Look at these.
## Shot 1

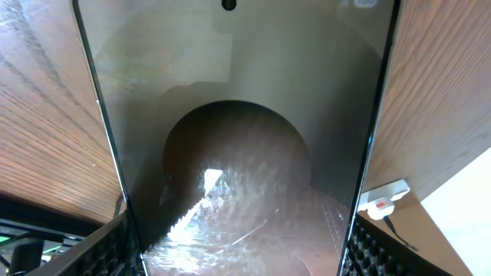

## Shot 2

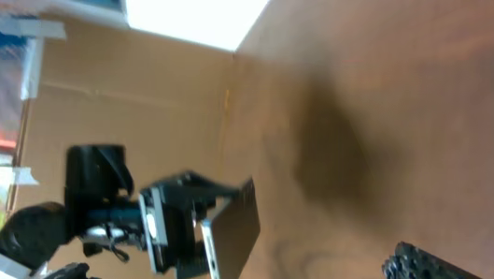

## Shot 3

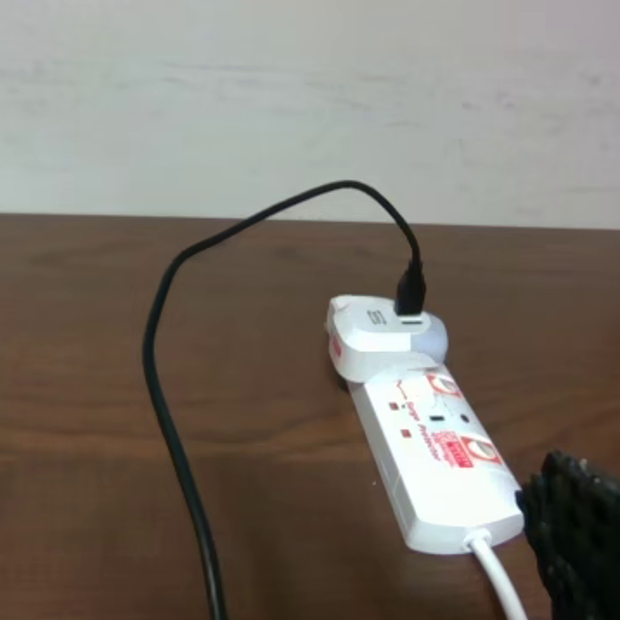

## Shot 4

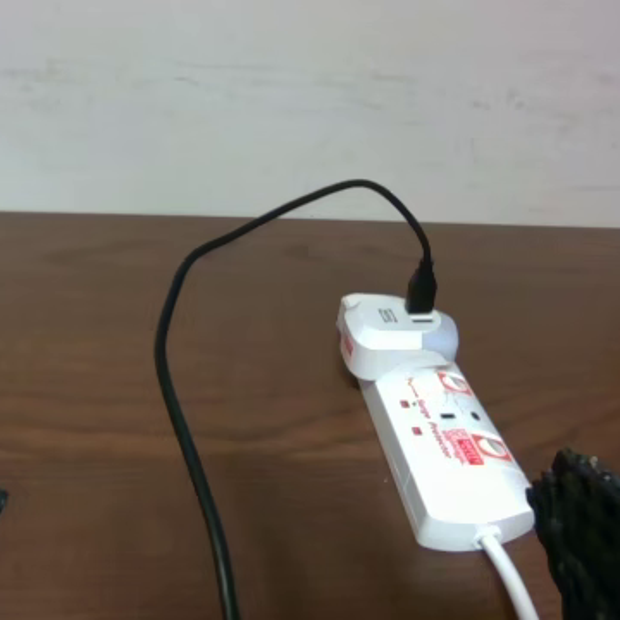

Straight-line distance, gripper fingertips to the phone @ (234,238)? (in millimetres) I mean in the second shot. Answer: 208 millimetres
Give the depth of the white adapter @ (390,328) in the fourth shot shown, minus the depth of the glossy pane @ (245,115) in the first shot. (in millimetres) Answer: 287 millimetres
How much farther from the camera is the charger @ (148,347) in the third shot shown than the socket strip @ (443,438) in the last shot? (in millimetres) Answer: 104 millimetres
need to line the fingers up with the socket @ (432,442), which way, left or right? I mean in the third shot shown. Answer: Right
